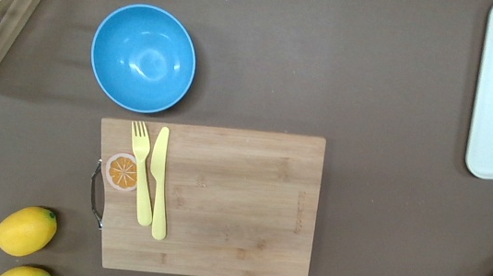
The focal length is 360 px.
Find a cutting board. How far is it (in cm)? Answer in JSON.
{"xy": [241, 188], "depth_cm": 54.0}
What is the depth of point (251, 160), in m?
0.530
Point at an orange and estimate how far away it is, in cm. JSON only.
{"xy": [121, 166], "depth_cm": 52.7}
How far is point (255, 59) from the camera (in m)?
0.512
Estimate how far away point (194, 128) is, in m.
0.520
